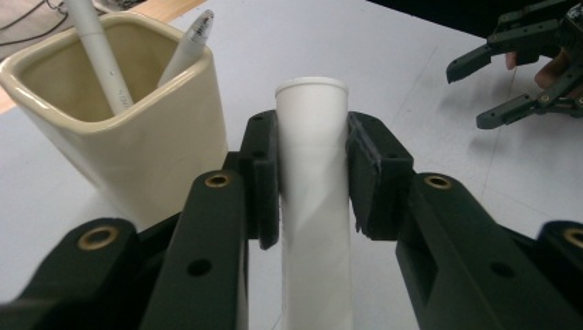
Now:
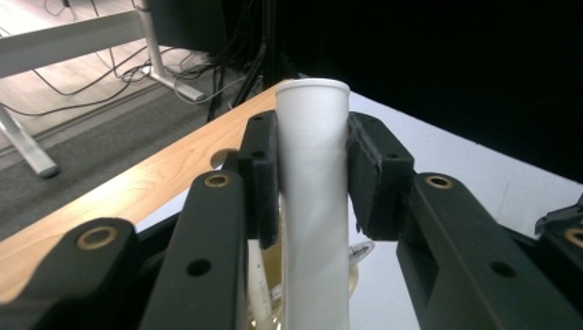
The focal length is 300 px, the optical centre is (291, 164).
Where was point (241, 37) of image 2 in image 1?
out of view
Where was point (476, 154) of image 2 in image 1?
[409, 22]
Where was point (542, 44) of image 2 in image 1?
out of view
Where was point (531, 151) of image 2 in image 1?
hidden
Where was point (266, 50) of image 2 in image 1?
out of view
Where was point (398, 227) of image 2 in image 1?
on the gripper
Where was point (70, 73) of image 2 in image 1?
out of view
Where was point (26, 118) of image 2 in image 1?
out of view
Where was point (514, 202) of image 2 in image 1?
[439, 61]
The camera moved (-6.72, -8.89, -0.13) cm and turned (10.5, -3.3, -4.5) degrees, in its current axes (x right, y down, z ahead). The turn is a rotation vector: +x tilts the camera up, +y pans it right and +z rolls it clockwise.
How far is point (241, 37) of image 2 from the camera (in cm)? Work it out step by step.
Match in image 1: out of view, so can't triangulate
Depth ≈ 166.5 cm
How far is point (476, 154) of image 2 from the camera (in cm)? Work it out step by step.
Match in image 1: (409, 22)
Lens distortion: small
With the camera's turn undone = (409, 22) rotated by (-10.5, 3.3, 4.5) degrees = (430, 92)
Shift in y = 92 − 154 = -62 px
Pixels from centre = 92 − 164 = -72 px
Depth = (focal length × move down − pixels from centre × move ahead) ÷ shift = (300 × (-8.89) − (-72) × (-0.13)) ÷ (-62) = (-2667 − 9.36) ÷ (-62) = -2676.36 ÷ (-62) = 43.2 cm
